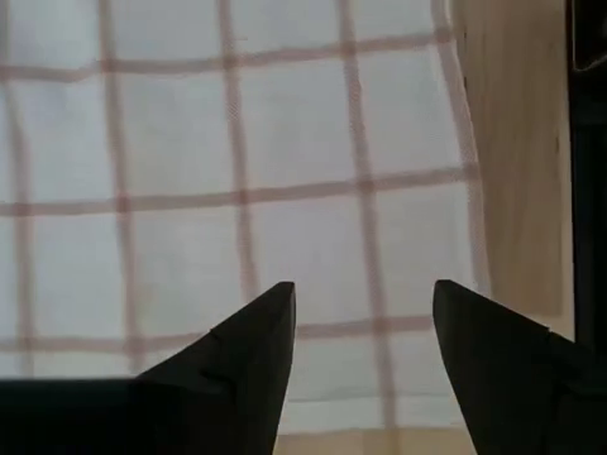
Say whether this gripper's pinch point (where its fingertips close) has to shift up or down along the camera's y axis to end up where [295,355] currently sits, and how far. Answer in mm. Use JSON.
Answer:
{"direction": "down", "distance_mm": 37}

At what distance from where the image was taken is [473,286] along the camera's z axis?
0.565ft

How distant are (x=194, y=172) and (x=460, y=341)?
141 mm

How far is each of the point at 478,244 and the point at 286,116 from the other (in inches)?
3.99

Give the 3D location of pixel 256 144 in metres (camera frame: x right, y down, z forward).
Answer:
(-0.021, -0.037, 0.186)

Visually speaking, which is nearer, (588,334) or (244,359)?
(244,359)

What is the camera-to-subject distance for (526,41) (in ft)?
0.560

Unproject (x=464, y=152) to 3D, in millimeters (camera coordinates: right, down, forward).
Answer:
(70, -33, 173)

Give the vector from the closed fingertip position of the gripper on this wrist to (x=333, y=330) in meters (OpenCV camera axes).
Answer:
(-0.005, 0.025, 0.071)

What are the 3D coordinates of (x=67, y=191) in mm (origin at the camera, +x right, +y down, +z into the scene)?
(-109, -17, 197)

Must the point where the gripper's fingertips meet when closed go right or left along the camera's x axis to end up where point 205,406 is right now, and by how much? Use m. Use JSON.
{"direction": "left", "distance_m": 0.029}

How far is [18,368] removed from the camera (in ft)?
0.651

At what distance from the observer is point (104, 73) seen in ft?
0.642

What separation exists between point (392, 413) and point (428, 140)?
0.121 m

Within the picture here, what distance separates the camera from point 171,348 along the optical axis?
18.9 centimetres

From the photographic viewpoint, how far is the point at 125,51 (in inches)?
7.65

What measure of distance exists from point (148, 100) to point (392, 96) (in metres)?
0.111

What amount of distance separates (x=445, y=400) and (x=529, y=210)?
0.295ft

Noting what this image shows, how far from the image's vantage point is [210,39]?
7.45 inches

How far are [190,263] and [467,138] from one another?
0.442ft

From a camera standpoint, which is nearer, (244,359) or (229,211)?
(244,359)

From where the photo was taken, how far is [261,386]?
2.82 inches

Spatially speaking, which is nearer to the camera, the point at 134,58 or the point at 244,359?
the point at 244,359

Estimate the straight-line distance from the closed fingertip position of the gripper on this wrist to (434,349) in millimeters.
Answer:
83

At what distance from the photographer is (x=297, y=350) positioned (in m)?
0.182
